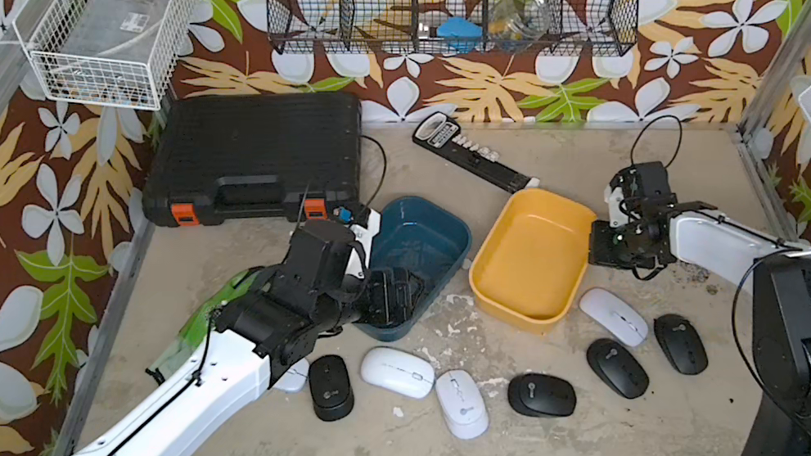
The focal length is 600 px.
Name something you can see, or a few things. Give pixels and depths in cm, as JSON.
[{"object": "clear glass jar", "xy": [519, 23], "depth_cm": 89.1}, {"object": "black tool case", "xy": [229, 155], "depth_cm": 108.9}, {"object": "blue lid in basket", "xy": [462, 35], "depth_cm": 95.4}]
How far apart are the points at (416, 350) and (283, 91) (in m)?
0.59
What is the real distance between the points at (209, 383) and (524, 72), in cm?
86.3
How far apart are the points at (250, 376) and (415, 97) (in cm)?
78.2
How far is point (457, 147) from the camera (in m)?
1.19
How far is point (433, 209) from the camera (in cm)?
101.7
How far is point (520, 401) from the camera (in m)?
0.85
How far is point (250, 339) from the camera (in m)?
0.55
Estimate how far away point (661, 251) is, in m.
0.75
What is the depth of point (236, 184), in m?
1.05
